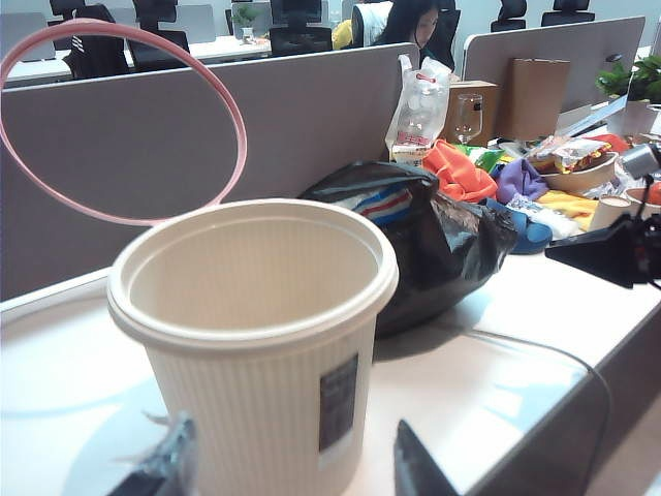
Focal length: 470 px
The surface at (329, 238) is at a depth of 51.1 centimeters.
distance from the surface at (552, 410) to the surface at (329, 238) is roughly 35.5 centimeters
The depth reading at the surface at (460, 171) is 109.9 centimeters.
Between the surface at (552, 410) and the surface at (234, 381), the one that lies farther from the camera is the surface at (552, 410).
